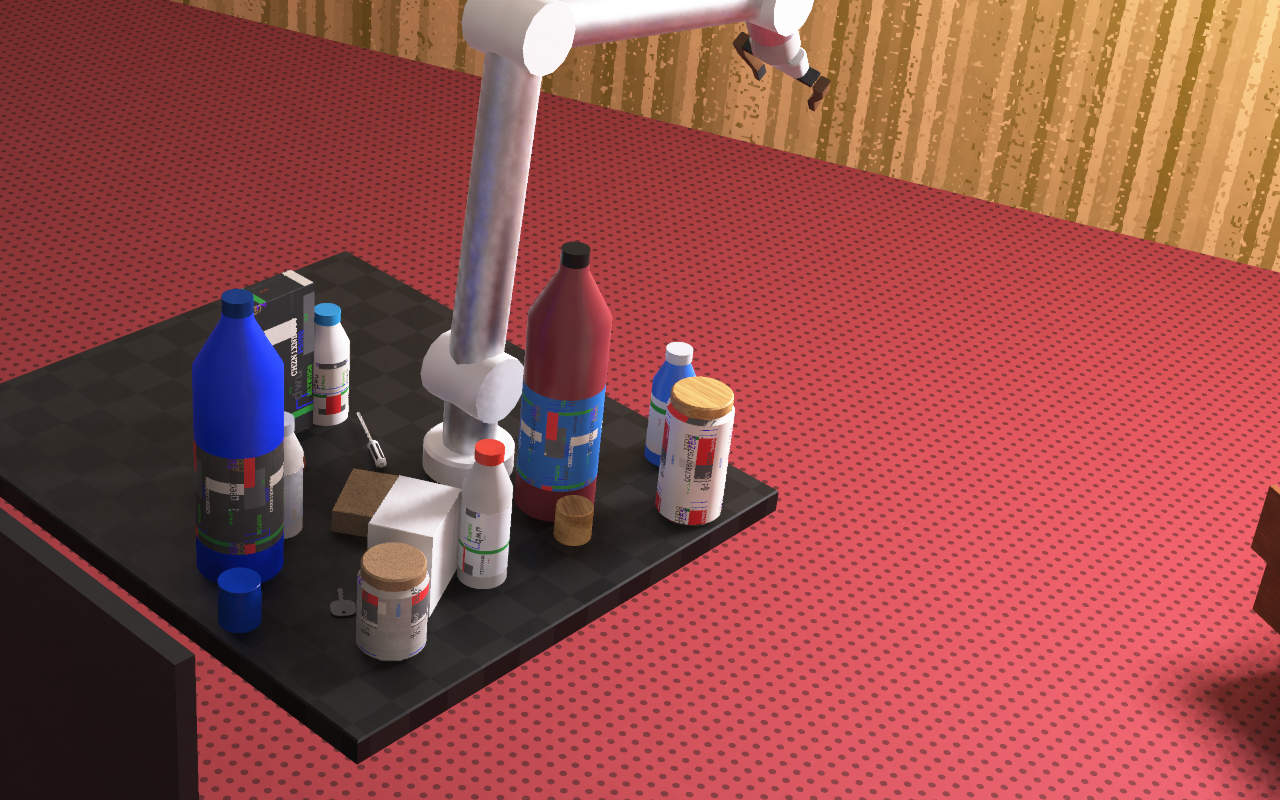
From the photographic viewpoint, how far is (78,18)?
5.29 metres

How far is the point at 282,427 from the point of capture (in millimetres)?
2017

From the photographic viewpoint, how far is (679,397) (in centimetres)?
216.8

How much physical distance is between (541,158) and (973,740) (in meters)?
2.12

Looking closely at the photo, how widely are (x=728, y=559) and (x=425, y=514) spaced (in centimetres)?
155.4

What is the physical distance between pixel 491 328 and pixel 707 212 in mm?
2543

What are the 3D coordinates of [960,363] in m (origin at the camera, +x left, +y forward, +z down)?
(-0.655, 4.194, -0.075)

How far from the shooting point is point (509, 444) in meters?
2.28

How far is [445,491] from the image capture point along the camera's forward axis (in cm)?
207.4

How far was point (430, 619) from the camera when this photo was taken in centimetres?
205.6

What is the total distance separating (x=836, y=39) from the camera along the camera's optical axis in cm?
481.6

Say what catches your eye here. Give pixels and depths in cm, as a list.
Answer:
- bottle (563, 388): 213.0 cm
- key (342, 607): 205.3 cm

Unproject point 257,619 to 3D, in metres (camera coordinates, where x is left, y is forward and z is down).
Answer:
(0.375, 2.015, 0.215)

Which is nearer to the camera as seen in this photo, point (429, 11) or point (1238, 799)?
point (1238, 799)

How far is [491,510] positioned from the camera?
6.742 feet

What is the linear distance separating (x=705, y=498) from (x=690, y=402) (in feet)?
0.38

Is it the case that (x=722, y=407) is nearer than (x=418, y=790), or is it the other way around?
(x=722, y=407)

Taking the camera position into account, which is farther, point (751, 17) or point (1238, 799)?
point (1238, 799)
